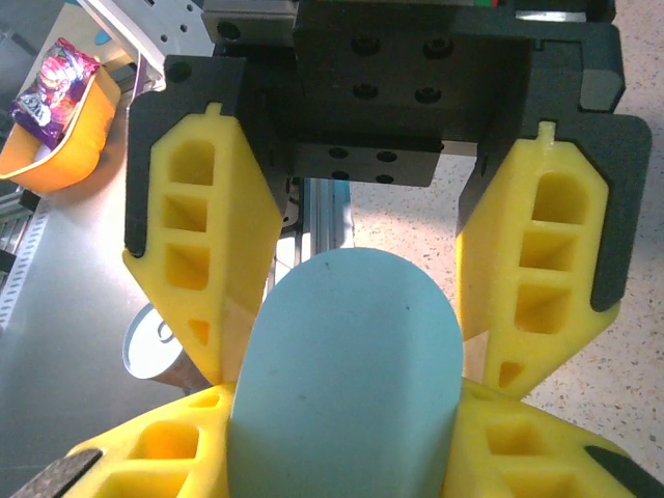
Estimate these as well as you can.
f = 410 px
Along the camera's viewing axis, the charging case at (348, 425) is seven centimetres out.
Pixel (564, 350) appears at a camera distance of eight centimetres.
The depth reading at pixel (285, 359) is seven centimetres.
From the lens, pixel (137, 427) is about seven centimetres away.
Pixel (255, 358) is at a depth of seven centimetres.
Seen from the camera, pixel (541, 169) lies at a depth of eight centimetres.
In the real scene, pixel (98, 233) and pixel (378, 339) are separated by sixty-one centimetres, point to point.
